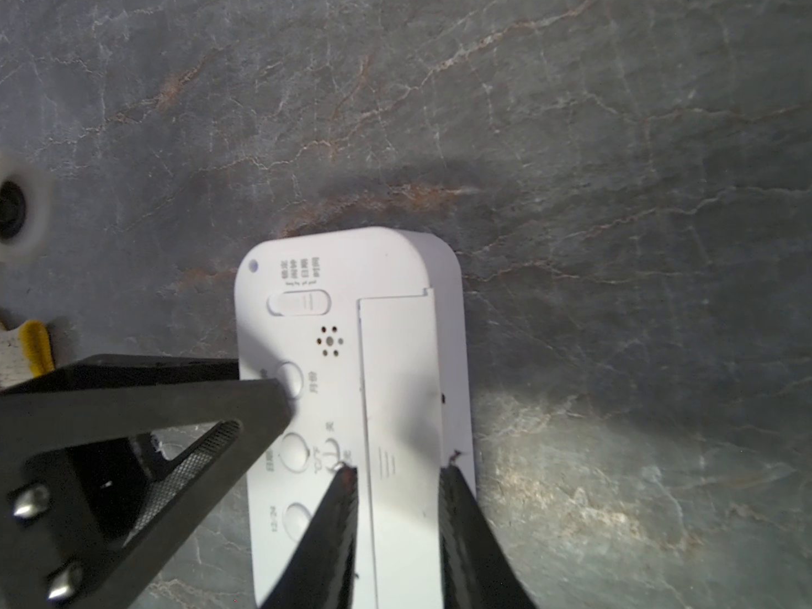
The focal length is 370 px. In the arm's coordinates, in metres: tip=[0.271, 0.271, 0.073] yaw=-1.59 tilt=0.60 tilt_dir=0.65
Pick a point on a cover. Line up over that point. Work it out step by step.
Cover: pixel (395, 387)
Where the gripper would land: (415, 465)
Error right in the picture ≈ -0.006 m
Error up in the picture ≈ 0.021 m
Picture right, in the arm's axes = (cos(yaw), sin(yaw)) = (cos(-1.59), sin(-1.59)) = (-0.019, -1.000)
Picture up, in the arm's axes = (-sin(yaw), cos(yaw)) = (1.000, -0.019)
Move = error right × picture right + error up × picture up = -0.006 × (-0.019, -1.000) + 0.021 × (1.000, -0.019) = (0.021, 0.006) m
New position = tip + move = (0.271, 0.271) + (0.021, 0.006) = (0.292, 0.277) m
Length of the move = √(0.021² + 0.006²) = 0.022 m
Lined up to begin with (within 0.02 m)? 0.022 ≥ 0.02, so no
